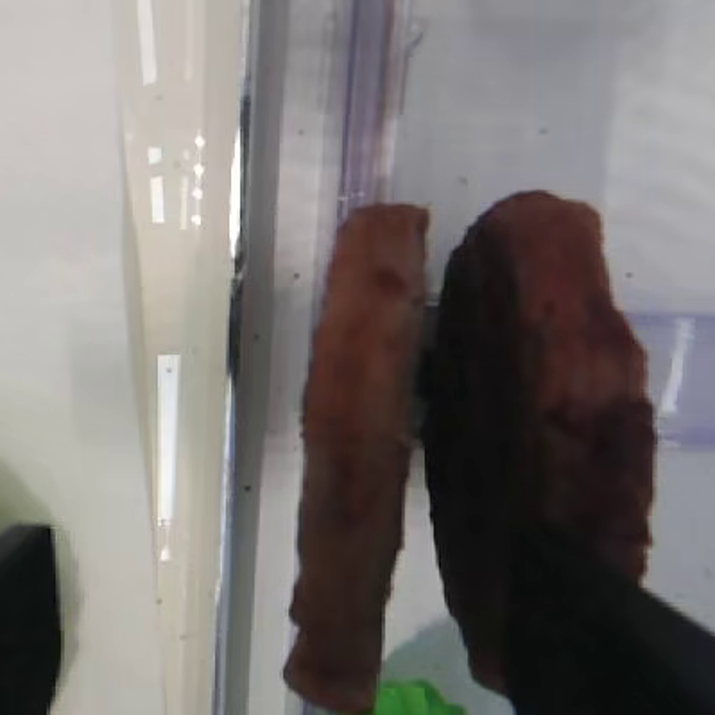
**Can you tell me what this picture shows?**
Two long, rough reddish-brown pieces lie beside the edge of what looks like a clear plastic container, with dark gripper fingers and a bit of bright green at the edges of the view.

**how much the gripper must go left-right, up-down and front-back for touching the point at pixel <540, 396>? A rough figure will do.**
right by 0.04 meters; up by 0.02 meters; forward by 0.01 meters

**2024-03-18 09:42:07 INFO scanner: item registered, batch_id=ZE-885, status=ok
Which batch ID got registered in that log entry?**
The registered batch ID is ZE-885.

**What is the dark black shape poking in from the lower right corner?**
A gripper finger

